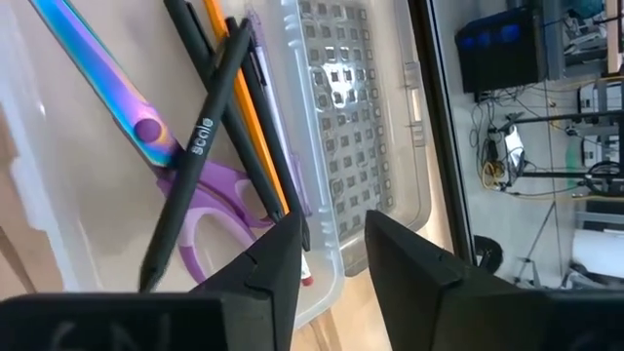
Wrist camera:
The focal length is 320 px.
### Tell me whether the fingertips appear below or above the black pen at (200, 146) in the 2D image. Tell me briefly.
The fingertips appear below the black pen at (200, 146) in the 2D image.

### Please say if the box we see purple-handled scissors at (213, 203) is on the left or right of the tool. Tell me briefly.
Left, no doubt.

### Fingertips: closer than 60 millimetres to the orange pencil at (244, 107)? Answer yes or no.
No.

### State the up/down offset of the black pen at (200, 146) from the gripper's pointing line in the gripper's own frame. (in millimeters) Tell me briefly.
A correction of 17 millimetres up.

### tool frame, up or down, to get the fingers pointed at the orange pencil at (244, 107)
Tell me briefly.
Shift up.

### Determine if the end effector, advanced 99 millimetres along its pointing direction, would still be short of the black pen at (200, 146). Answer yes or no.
No.

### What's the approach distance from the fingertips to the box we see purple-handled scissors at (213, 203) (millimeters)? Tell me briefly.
Approx. 49 millimetres.

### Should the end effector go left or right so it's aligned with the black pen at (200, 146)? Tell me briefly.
I'd say left.

